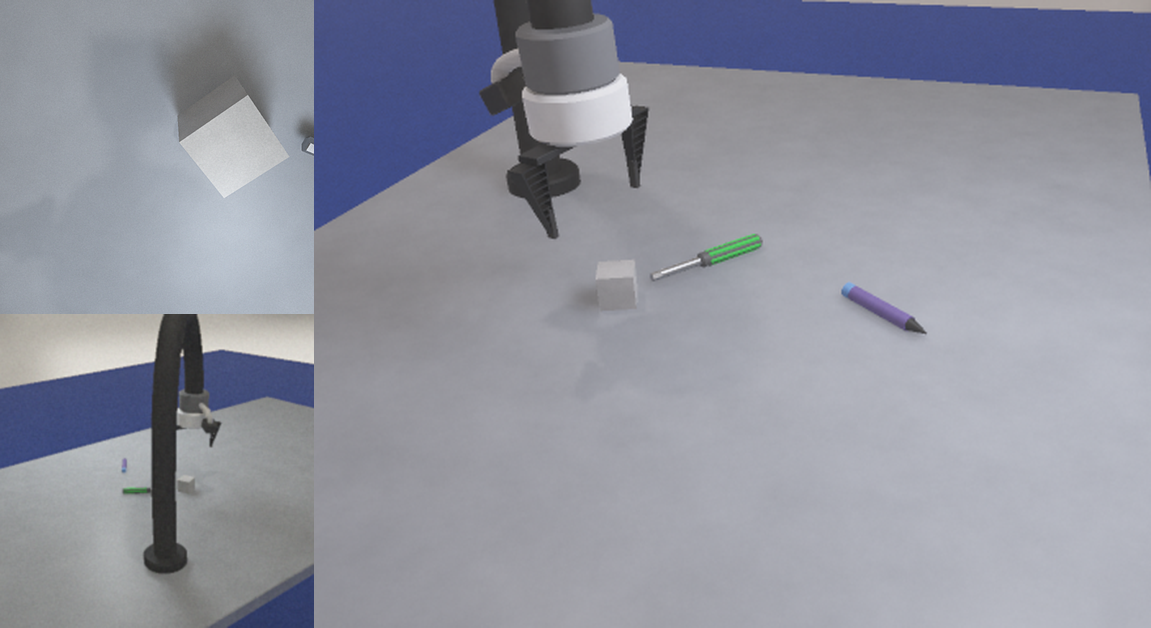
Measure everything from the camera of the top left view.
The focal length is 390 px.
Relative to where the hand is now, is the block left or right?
right
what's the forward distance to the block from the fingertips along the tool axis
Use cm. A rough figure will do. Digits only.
7
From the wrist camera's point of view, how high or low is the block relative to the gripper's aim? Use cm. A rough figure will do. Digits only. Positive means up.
+2
